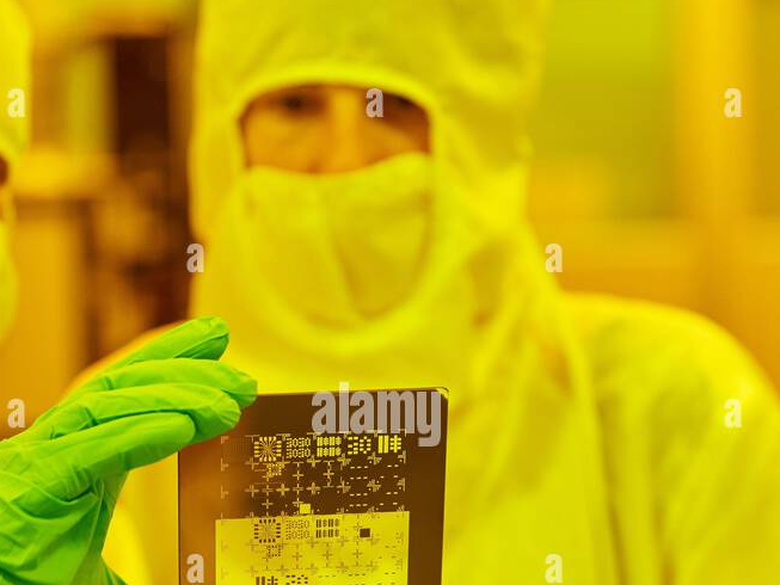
distance camera the green latex glove located at <49, 550>
(in feet) Answer in a sentence.
I'd say 4.1 feet.

Distance of the dark square photomask located at <314, 512> from the lens? (in feet) Answer in a sentence.
That's 4.3 feet.

